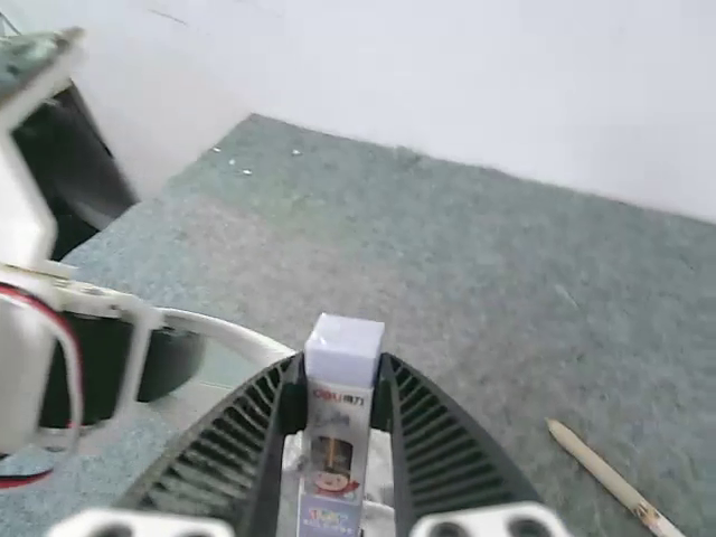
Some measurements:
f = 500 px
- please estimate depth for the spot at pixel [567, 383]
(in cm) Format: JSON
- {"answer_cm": 34.8}
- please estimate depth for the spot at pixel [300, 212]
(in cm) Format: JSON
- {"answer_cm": 53.5}
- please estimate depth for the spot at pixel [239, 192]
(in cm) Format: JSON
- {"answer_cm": 57.9}
